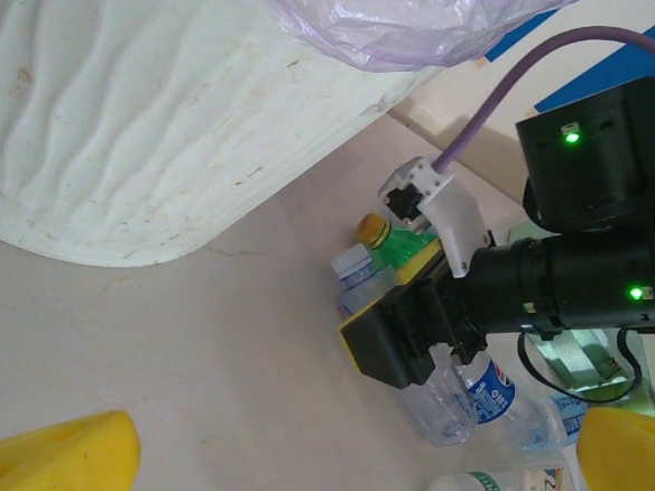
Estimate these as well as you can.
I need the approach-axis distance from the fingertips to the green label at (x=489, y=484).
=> 0.172m
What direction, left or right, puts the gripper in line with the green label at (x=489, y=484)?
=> right
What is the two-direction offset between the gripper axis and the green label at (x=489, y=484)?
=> 0.109m right, 0.235m down
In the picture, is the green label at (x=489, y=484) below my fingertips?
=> yes
